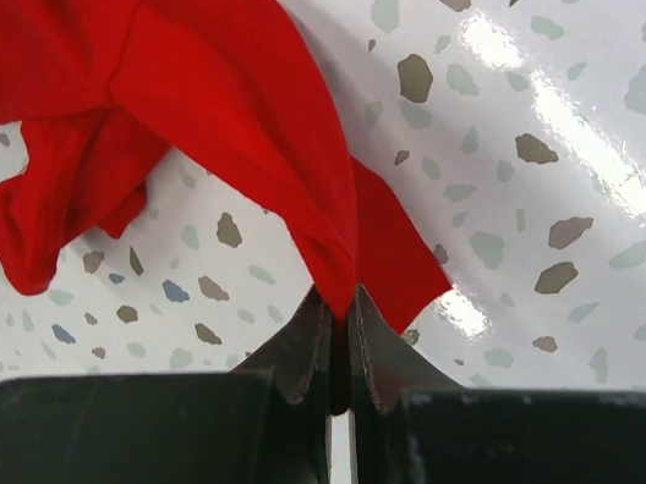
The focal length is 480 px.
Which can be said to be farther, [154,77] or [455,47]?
[455,47]

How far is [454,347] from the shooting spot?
24.5 centimetres

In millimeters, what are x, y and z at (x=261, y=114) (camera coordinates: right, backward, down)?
(-22, -169, -45)

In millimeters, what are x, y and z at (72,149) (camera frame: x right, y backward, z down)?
(-110, -215, -41)

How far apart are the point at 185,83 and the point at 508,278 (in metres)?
0.17

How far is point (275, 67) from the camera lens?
7.28 inches

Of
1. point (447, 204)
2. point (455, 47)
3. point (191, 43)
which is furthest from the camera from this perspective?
point (447, 204)

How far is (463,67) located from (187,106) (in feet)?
0.39

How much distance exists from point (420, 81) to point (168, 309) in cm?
19.8

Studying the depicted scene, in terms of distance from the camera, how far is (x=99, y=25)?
188mm

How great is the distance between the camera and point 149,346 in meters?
0.31

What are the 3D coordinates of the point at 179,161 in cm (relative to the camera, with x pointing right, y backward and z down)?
(-7.8, -26.6, -4.4)

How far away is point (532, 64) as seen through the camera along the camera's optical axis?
0.20 metres

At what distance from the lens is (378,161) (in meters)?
0.23

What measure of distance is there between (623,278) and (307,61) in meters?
0.17

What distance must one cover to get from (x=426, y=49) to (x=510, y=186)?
7.2 cm

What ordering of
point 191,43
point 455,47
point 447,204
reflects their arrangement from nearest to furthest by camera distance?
point 191,43, point 455,47, point 447,204

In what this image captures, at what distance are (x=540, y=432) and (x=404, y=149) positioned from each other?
0.20 metres

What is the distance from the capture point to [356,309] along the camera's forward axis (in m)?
0.12

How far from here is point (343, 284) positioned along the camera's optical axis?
0.13 meters

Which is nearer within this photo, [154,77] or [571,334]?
[154,77]

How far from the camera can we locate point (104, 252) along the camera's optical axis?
302mm

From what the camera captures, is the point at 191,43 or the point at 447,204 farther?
the point at 447,204
